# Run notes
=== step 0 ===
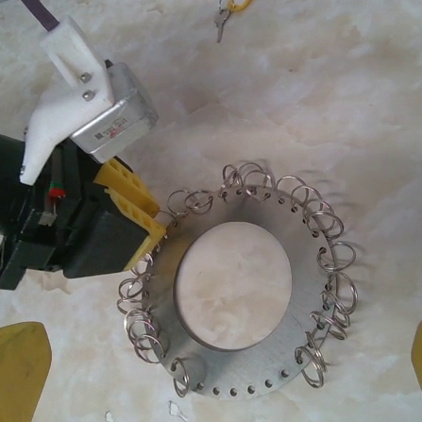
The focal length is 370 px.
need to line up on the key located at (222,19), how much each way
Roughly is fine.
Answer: The in-plane displacement between the gripper axis and the key located at (222,19) amounts to 1 cm to the left and 7 cm up.
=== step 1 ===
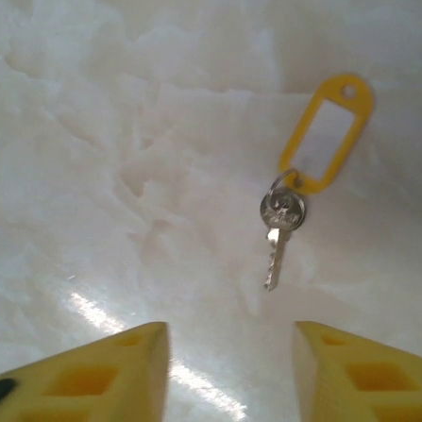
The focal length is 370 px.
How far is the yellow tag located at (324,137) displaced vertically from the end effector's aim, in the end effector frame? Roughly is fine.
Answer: In the wrist view, the vertical jog that puts the tool tip in line with the yellow tag located at (324,137) is 3 cm up.
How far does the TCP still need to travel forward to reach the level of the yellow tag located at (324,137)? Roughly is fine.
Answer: Only counting the approach direction, the yellow tag located at (324,137) is forward of the fingertip plane by 7 cm.
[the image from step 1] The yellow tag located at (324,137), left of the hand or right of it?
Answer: Compared with the jaws, the yellow tag located at (324,137) is off to the right.
